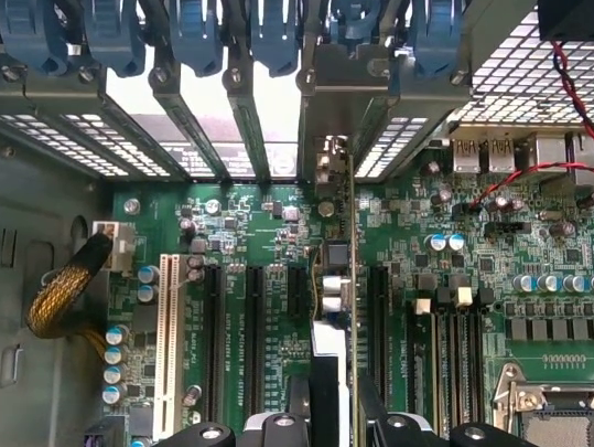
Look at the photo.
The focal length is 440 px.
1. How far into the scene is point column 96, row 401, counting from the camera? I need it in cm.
20.9 cm
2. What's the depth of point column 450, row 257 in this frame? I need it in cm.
22.4 cm
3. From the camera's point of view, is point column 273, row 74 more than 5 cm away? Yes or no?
yes
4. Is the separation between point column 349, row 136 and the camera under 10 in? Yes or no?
yes
